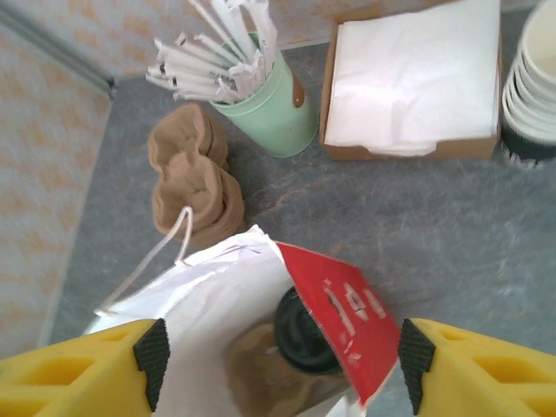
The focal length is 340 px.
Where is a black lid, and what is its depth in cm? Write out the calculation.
Position in the image: (301, 343)
Endpoints: (278, 305), (321, 374)
Size in the image = sqrt((321 - 278)^2 + (374 - 305)^2) = 81 px
Actual size ≈ 7.4 cm
Depth = focal length * actual size / size in the image = 340 * 7.4 / 81 = 31.1 cm
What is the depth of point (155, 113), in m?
0.688
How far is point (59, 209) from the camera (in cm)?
74.2
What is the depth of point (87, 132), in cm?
79.1
